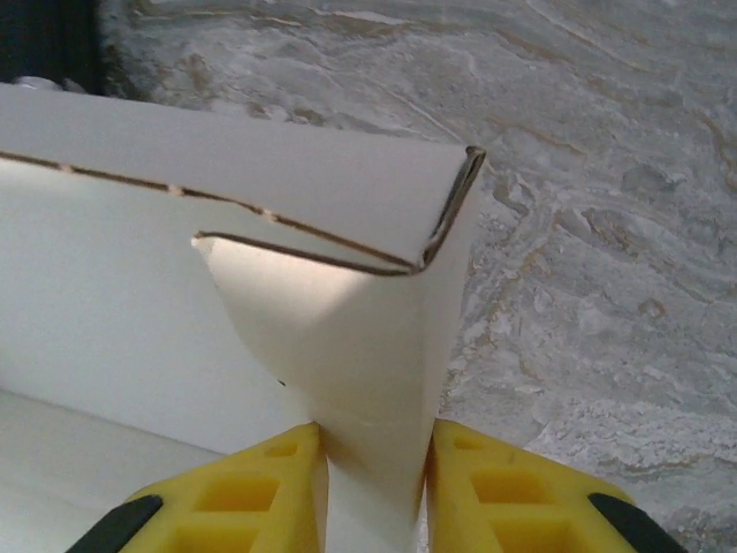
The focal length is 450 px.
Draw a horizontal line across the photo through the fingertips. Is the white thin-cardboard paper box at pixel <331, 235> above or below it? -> above
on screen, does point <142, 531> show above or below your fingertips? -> below
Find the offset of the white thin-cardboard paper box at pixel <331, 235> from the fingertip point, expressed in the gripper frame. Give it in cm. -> left: 0.6 / up: 5.1 / back: 1.3
